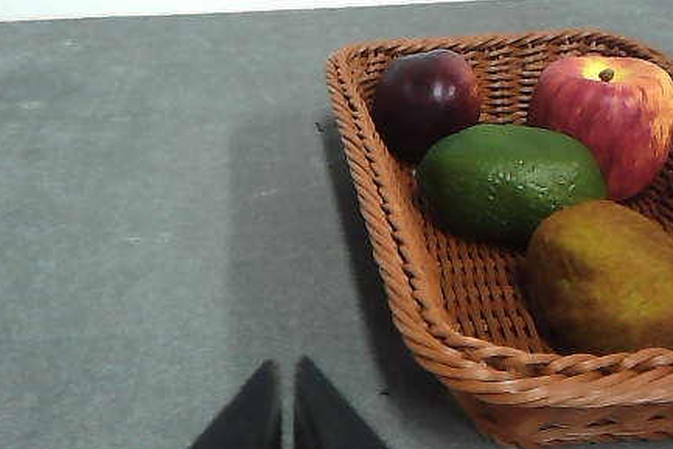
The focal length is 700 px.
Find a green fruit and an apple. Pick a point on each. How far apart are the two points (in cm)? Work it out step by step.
Green fruit: pixel (491, 179), depth ≈ 31.3 cm
Apple: pixel (610, 101), depth ≈ 33.2 cm
Offset in the image plane ≈ 7.1 cm
Depth offset = 33.2 − 31.3 = 1.9 cm
Total distance = √(offset in the image plane² + depth offset²) = √(7.1² + 1.9²) = 7.3 cm
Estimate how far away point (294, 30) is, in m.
0.652
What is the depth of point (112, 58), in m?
0.602
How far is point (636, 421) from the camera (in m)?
0.235
